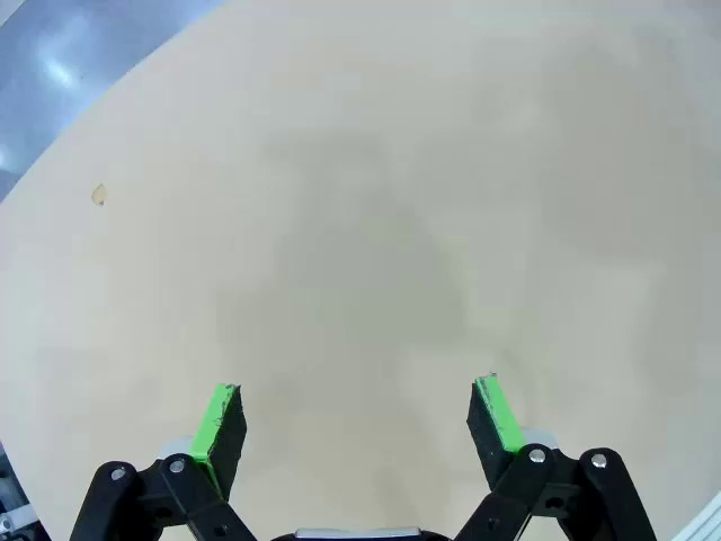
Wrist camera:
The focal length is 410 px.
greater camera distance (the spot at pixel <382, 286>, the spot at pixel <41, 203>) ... The spot at pixel <41, 203>
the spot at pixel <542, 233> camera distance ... 24.8 centimetres
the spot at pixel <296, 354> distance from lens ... 25.4 centimetres
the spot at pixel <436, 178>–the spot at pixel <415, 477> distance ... 19.3 centimetres
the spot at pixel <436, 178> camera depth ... 25.9 centimetres
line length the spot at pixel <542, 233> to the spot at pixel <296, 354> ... 17.7 centimetres
